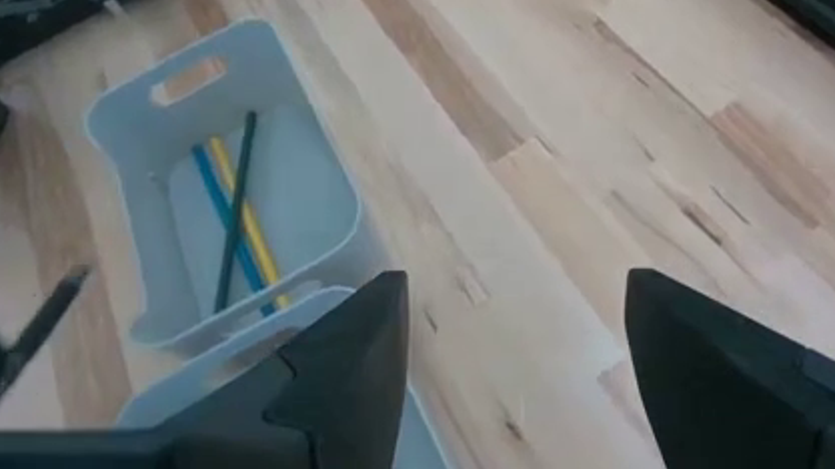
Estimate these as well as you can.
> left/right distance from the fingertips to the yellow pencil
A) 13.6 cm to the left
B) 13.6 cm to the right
A
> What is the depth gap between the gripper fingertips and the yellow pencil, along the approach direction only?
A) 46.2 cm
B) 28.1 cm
B
